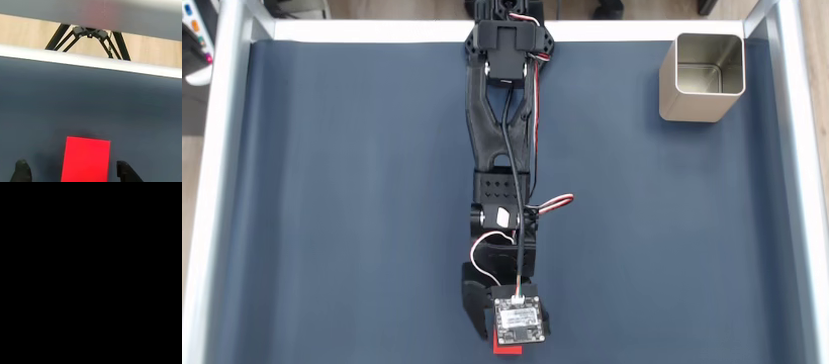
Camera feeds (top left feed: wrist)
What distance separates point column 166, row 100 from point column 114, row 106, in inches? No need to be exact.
They're about 2 in apart.
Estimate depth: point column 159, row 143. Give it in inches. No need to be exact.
I'd estimate 7 in.
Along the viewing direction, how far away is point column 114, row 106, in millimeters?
It's about 183 mm away.
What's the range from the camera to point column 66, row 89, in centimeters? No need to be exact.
18 cm.
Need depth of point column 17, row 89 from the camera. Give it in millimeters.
Approximately 181 mm.
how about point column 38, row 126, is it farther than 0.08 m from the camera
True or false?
True
